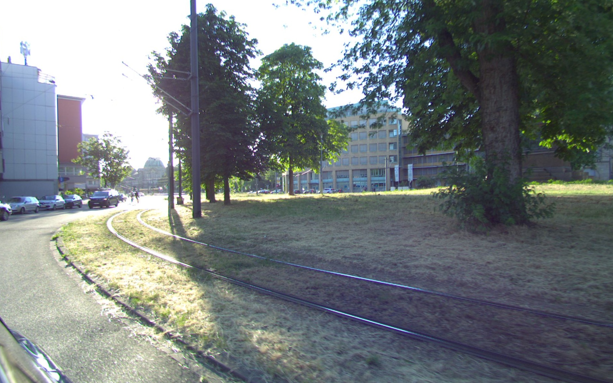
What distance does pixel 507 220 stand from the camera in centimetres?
748

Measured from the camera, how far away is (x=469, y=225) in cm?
798

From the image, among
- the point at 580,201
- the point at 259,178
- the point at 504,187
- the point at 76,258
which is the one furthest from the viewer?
the point at 259,178

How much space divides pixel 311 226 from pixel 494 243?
18.4 feet

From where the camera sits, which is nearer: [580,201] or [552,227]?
[552,227]

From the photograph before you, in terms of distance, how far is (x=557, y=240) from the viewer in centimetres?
651

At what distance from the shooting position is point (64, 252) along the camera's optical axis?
8.95 meters

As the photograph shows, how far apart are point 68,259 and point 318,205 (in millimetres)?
12784

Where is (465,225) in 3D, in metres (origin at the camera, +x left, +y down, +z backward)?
(-4.13, 0.86, -8.76)

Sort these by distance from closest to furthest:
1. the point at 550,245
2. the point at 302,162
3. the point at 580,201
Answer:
1. the point at 550,245
2. the point at 580,201
3. the point at 302,162

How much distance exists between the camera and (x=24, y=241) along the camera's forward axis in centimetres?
1143

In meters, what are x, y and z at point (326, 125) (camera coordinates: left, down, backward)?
(-2.01, -6.46, -33.73)

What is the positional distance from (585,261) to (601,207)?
8.45m

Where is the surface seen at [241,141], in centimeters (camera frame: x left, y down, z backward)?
(361, -273, -1889)

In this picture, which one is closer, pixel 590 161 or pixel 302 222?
pixel 590 161

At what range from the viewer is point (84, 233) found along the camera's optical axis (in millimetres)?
13191

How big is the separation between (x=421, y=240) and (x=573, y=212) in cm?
666

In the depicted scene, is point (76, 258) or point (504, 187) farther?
point (76, 258)

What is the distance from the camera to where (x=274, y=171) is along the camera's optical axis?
23727 mm

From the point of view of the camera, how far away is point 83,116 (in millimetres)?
76488

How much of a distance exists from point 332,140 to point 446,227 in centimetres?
2642

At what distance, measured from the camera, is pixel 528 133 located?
7.42m

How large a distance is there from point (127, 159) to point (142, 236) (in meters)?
65.8
